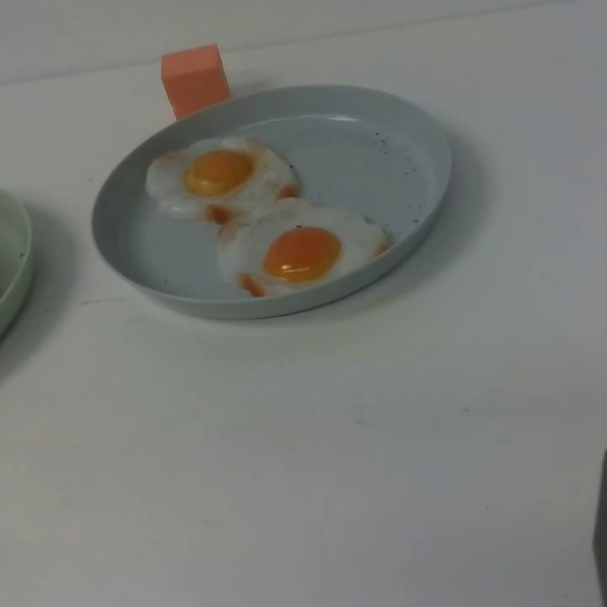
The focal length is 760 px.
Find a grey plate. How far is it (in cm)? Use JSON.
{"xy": [361, 144], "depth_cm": 43.6}
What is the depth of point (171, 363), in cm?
33.9
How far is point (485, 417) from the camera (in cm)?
29.2
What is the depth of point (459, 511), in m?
0.265
